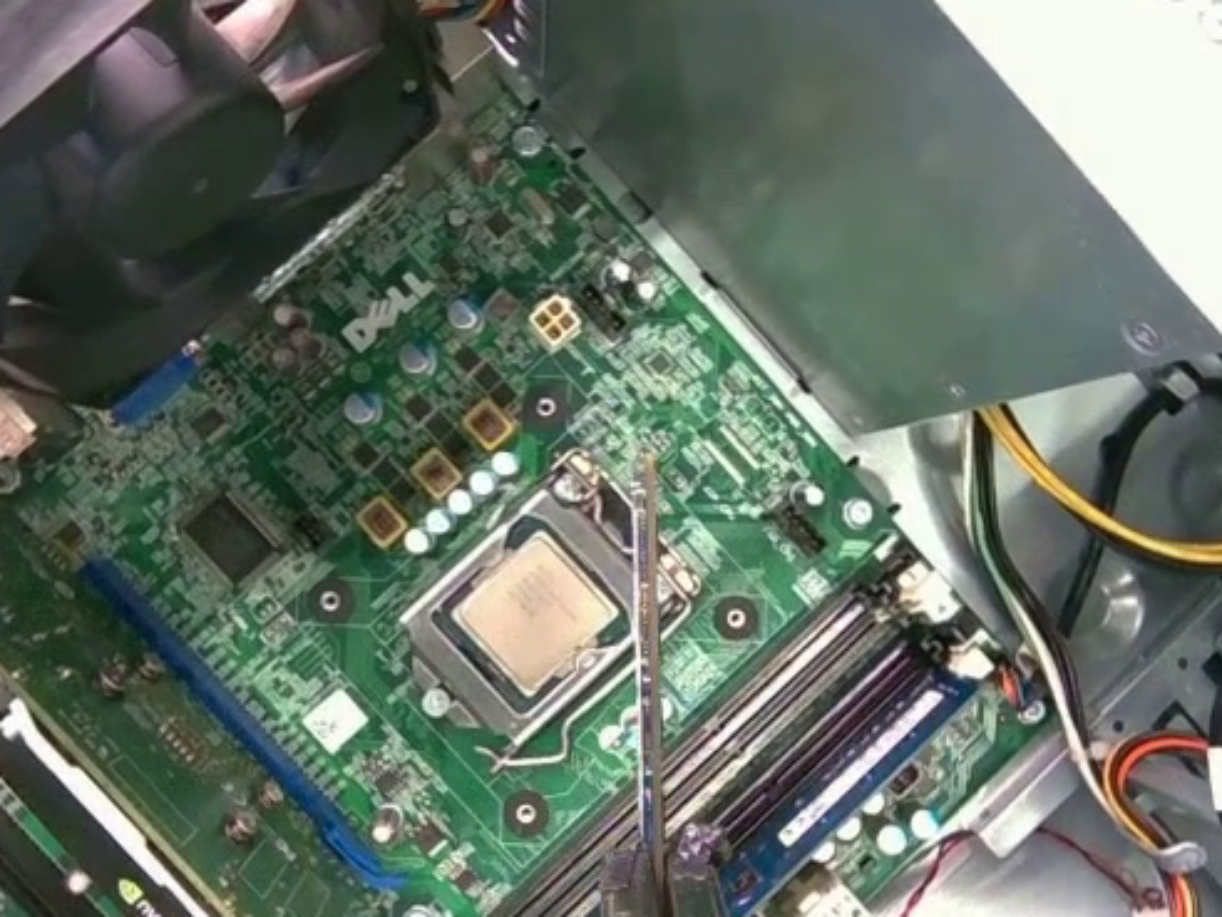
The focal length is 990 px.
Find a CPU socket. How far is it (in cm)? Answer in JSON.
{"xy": [520, 629], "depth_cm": 25.2}
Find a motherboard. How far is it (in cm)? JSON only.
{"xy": [279, 629], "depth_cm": 25.4}
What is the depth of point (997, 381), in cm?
18.3
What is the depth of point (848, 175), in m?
0.172
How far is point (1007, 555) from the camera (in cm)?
26.5
